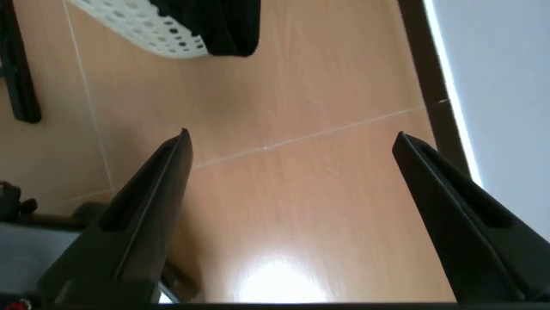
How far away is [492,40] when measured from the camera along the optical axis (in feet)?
1.694

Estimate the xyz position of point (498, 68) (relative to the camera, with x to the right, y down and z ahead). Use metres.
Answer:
(0.423, -0.163, 0.521)

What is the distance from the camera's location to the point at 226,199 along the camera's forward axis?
2.282 feet

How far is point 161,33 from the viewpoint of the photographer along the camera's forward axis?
0.508 meters

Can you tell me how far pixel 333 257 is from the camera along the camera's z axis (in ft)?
2.341

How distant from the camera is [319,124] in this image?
714 mm

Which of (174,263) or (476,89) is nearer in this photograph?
(476,89)

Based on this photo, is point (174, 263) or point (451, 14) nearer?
point (451, 14)

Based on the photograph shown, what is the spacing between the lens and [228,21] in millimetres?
353

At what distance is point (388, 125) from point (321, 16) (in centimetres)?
33.0

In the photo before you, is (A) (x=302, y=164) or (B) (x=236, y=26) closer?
(B) (x=236, y=26)

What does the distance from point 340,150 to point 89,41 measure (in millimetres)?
681

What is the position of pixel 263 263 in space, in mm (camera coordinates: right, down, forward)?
(-27, 272, 701)

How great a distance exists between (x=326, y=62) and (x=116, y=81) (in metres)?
0.529

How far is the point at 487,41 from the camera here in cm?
52.7

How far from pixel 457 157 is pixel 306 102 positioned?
39.6 cm

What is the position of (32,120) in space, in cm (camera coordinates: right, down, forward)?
(-57.4, -8.2, 65.0)

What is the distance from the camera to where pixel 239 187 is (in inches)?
27.48

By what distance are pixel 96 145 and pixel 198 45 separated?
1.156 feet

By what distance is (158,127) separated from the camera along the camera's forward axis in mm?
686

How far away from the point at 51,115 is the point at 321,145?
26.32 inches

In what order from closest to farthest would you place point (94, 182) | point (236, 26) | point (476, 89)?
1. point (236, 26)
2. point (476, 89)
3. point (94, 182)

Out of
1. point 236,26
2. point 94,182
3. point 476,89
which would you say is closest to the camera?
point 236,26
